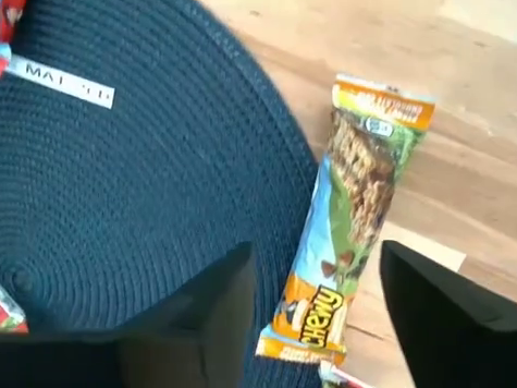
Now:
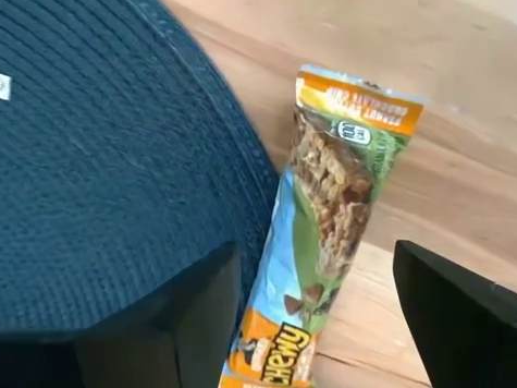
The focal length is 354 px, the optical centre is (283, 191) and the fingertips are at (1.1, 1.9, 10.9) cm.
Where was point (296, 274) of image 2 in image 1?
[331, 243]
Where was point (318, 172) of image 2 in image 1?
[350, 157]
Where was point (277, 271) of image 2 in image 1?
[315, 241]
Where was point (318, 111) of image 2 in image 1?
[350, 110]
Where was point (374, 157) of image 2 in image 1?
[396, 146]
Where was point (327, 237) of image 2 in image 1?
[357, 210]
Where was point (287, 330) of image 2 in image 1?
[323, 292]
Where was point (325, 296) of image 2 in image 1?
[356, 263]
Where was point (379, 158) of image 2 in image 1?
[399, 147]
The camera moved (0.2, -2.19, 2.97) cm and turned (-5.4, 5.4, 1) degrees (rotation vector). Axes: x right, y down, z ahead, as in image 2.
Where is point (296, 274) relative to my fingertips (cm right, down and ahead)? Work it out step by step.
Match in image 1: (331, 243)
Lens distortion: small
With the camera's turn undone = (331, 243) rotated by (5.4, -5.4, -1) degrees = (298, 208)
Disparity in y = 208 - 274 = -66 px
Pixels from centre = 208 - 191 = 17 px
Depth = (focal length * move down - pixels from centre * move ahead) / disparity = (354 * (-2.19) - 17 * 2.97) / (-66) = (-775.26 - 50.49) / (-66) = -825.75 / (-66) = 12.5 cm
Right of the camera = (x - centre x) * depth / focal length = (296 - 283) * 12.5 / 354 = 0.5 cm
Down from the camera = (y - centre y) * depth / focal length = (274 - 191) * 12.5 / 354 = 2.9 cm
Offset = (right, down, depth) - fingertips = (0.5, 2.9, 12.5) - (1.1, 1.9, 10.9) = (-0.6, 1.0, 1.6) cm
Would closing now pinch that exact spot? maybe
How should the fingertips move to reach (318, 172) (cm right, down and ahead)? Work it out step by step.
Match in image 1: (350, 157)
Lens distortion: small
With the camera's turn undone = (350, 157) rotated by (5.4, -5.4, -1) degrees = (316, 123)
Disparity in y = 123 - 172 = -49 px
Pixels from centre = 123 - 191 = -68 px
Depth = (focal length * move down - pixels from centre * move ahead) / disparity = (354 * (-2.19) - (-68) * 2.97) / (-49) = (-775.26 - (-201.96)) / (-49) = -573.3 / (-49) = 11.7 cm
Right of the camera = (x - centre x) * depth / focal length = (318 - 283) * 11.7 / 354 = 1.2 cm
Down from the camera = (y - centre y) * depth / focal length = (172 - 191) * 11.7 / 354 = -0.6 cm
Offset = (right, down, depth) - fingertips = (1.2, -0.6, 11.7) - (1.1, 1.9, 10.9) = (0.1, -2.5, 0.8) cm
Would closing now pinch that exact spot? no
